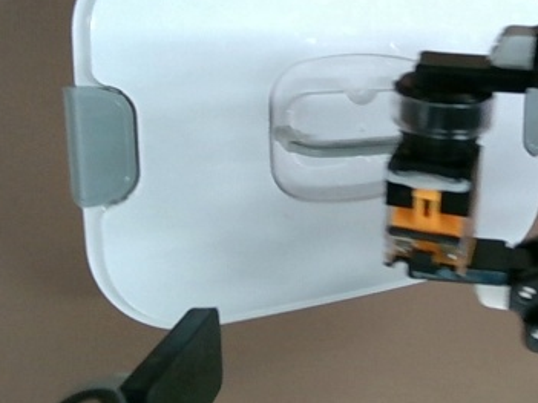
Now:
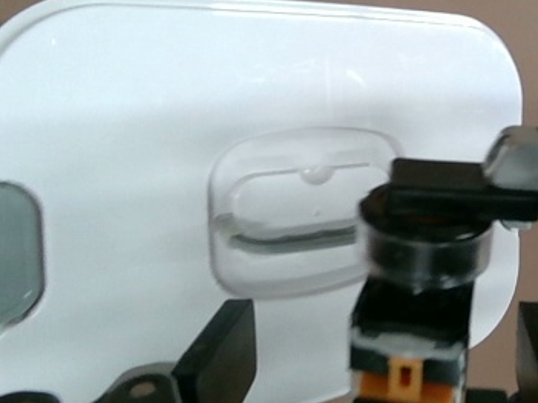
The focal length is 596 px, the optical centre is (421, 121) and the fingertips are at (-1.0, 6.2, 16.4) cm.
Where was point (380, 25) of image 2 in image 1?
out of view
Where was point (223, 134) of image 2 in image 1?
[282, 56]
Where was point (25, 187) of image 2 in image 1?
[124, 92]
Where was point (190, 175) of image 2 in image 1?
[255, 90]
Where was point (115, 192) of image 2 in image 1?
[194, 101]
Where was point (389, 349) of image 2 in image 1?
[414, 182]
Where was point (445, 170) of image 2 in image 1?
[459, 58]
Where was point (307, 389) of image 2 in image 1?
[354, 280]
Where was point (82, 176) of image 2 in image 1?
[167, 86]
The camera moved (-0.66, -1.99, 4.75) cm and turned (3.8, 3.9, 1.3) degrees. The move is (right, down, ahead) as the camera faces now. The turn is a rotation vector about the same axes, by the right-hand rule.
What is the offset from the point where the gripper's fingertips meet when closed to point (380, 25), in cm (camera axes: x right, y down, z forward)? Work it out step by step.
In image 1: out of view, so can't triangulate
Estimated depth ≈ 35.9 cm
Right of the camera = (x − centre x) × depth ÷ focal length = (380 − 421) × 35.9 ÷ 596 = -2.5 cm
Down from the camera = (y − centre y) × depth ÷ focal length = (25 − 121) × 35.9 ÷ 596 = -5.8 cm
From the fingertips = (right, down, depth) − fingertips = (-2.5, -5.8, 35.9) − (-1.0, 6.2, 16.4) = (-1.5, -12.0, 19.5) cm
Between the fingers? no
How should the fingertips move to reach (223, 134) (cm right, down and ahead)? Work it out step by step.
In image 1: (282, 56)
Lens distortion: small
Without the rotation = (282, 56) rotated by (-3.8, -3.9, -1.3) degrees = (238, 99)
Disparity in y = 99 − 134 = -35 px
Pixels from centre = 99 − 121 = -22 px
Depth = (focal length × move down − pixels from centre × move ahead) ÷ disparity = (596 × (-1.99) − (-22) × 4.75) ÷ (-35) = (-1186.04 − (-104.5)) ÷ (-35) = -1081.54 ÷ (-35) = 30.9 cm
Right of the camera = (x − centre x) × depth ÷ focal length = (223 − 421) × 30.9 ÷ 596 = -10.3 cm
Down from the camera = (y − centre y) × depth ÷ focal length = (134 − 121) × 30.9 ÷ 596 = 0.7 cm
From the fingertips = (right, down, depth) − fingertips = (-10.3, 0.7, 30.9) − (-1.0, 6.2, 16.4) = (-9.3, -5.5, 14.5) cm
Between the fingers? no
